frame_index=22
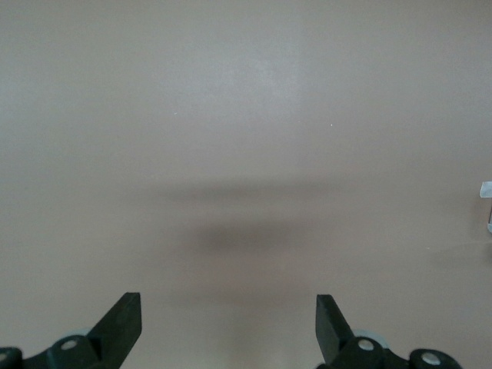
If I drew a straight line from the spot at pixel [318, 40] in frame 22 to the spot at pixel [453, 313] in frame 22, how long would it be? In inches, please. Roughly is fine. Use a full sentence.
A straight line from the spot at pixel [318, 40] in frame 22 to the spot at pixel [453, 313] in frame 22 would be 24 in long.
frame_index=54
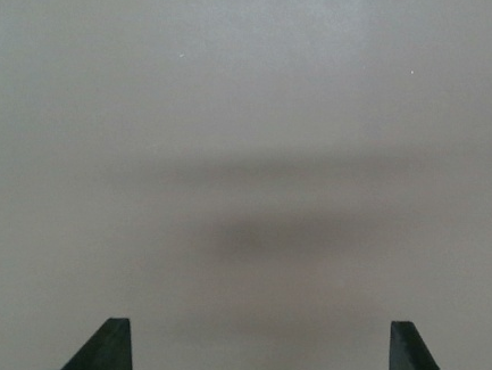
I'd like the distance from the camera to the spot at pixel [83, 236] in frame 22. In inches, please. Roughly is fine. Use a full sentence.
The camera's distance to the spot at pixel [83, 236] in frame 22 comes out to 22 in.
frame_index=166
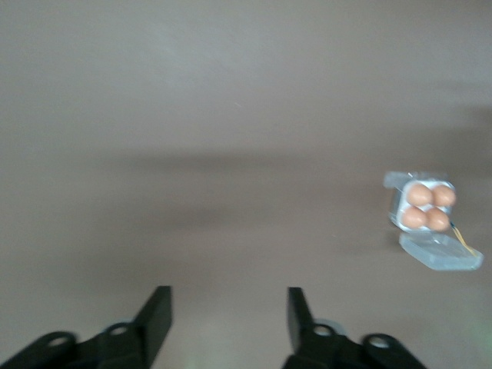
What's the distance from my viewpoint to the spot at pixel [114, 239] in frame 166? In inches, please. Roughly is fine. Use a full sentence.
The depth of the spot at pixel [114, 239] in frame 166 is 21 in.
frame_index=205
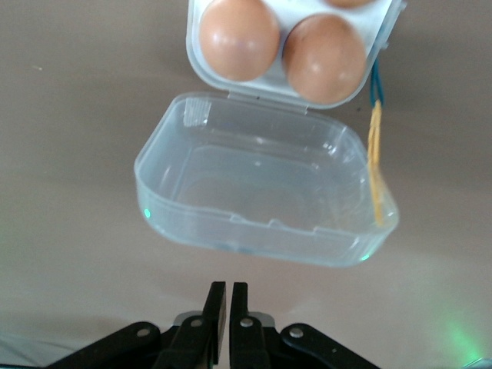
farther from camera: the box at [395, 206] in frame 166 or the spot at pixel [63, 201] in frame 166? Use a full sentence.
Looking at the box at [395, 206] in frame 166 and the spot at pixel [63, 201] in frame 166, the one further back is the box at [395, 206] in frame 166.
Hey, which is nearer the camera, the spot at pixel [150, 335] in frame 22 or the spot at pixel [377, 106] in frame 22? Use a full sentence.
In the comparison between the spot at pixel [150, 335] in frame 22 and the spot at pixel [377, 106] in frame 22, the closer to the camera is the spot at pixel [377, 106] in frame 22.
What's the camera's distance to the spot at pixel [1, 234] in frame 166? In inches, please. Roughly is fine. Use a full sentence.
The spot at pixel [1, 234] in frame 166 sits 19 in from the camera.
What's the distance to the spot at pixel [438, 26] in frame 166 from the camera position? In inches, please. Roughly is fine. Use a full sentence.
From the lens, the spot at pixel [438, 26] in frame 166 is about 20 in away.
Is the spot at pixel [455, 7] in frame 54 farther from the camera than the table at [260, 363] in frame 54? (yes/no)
No.
